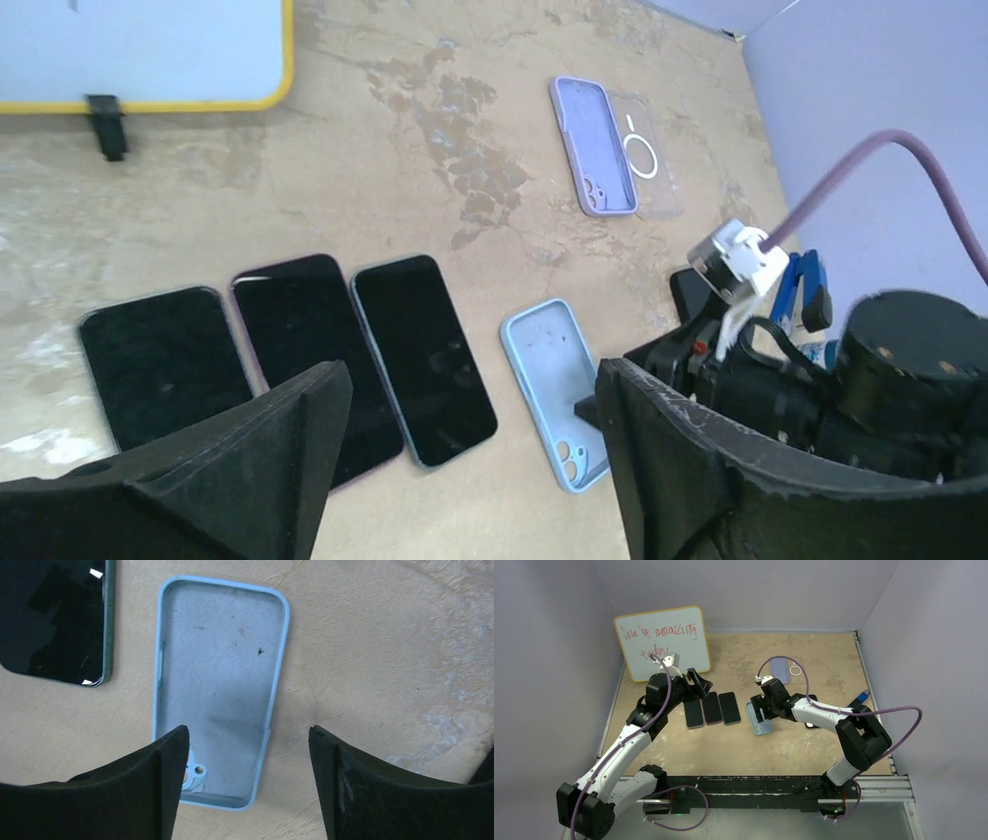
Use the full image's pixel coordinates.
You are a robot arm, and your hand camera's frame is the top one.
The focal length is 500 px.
Q: Side of the blue case at (560, 390) with respect to the end effector: left or right? Use a full sentence.
A: The lateral correction needed for the blue case at (560, 390) is to the right.
Q: Camera-to-blue case at (560, 390) range? Use a full sentence.
A: The photo places the blue case at (560, 390) at a depth of 16.6 in.
